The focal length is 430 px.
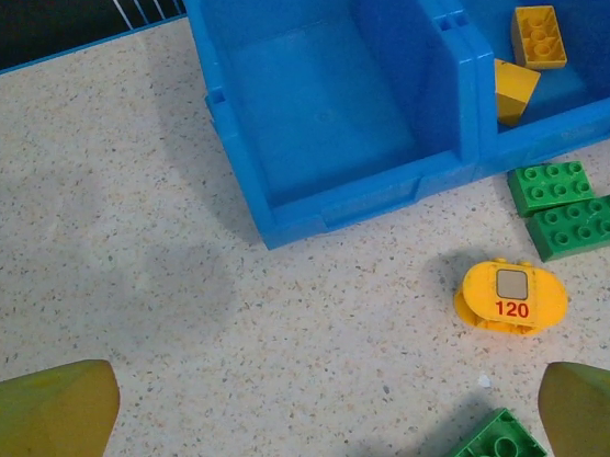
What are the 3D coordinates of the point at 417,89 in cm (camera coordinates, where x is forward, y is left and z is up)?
(30.9, -8.3, 10.2)

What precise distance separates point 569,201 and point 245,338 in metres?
0.250

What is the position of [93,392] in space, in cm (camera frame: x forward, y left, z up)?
(8.7, 4.3, -3.3)

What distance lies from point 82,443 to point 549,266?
30.5 centimetres

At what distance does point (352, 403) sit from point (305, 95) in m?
0.257

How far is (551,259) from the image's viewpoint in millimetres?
293

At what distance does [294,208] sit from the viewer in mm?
279

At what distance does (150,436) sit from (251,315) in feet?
0.337

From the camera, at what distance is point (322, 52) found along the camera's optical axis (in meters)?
0.399

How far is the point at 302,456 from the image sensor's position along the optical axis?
10.61 inches

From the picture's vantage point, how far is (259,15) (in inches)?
15.35

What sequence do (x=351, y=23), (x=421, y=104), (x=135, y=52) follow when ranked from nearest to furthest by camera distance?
1. (x=421, y=104)
2. (x=351, y=23)
3. (x=135, y=52)

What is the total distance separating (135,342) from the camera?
1.029 ft

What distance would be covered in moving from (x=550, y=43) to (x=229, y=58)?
28.4 cm

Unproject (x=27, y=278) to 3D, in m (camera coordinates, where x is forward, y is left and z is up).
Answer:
(0.346, 0.221, -0.040)

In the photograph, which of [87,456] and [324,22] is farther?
[324,22]

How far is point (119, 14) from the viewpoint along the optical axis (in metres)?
0.453

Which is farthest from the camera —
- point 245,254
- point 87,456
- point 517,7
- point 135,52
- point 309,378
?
point 135,52

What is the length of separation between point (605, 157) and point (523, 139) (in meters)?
0.100

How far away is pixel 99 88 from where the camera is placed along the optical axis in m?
0.421

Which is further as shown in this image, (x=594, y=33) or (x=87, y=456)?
(x=594, y=33)

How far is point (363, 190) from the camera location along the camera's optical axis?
0.917 ft

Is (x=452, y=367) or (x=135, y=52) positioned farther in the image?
(x=135, y=52)
